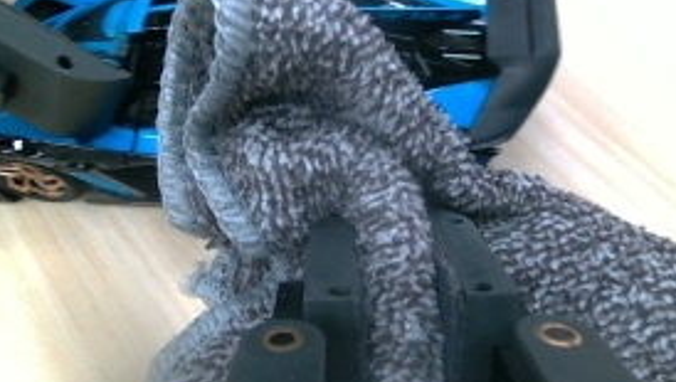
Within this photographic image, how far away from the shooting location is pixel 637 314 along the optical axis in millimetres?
78

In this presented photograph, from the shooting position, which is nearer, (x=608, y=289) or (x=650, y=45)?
(x=608, y=289)

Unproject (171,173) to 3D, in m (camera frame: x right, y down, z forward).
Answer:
(-0.028, -0.003, 0.091)

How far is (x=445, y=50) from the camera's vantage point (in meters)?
0.117

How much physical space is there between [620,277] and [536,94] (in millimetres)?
39

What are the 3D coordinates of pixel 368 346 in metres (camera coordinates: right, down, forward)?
(0.004, 0.021, 0.071)

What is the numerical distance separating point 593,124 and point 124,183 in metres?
0.116

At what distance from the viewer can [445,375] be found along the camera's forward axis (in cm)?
7.0

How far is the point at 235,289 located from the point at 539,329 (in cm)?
5.2

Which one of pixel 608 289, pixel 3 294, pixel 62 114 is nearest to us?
pixel 608 289

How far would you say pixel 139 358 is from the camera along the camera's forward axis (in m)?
0.118

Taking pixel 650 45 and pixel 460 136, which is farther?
pixel 650 45

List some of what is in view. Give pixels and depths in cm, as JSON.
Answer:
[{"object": "bronze-colour wheel", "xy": [25, 178], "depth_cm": 13.1}]

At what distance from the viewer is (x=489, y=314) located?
0.066 m

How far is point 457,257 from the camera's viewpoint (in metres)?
0.075

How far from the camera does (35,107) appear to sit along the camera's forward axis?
107 millimetres

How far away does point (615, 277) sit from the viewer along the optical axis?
0.081 meters

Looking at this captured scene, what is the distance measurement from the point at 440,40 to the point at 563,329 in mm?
72
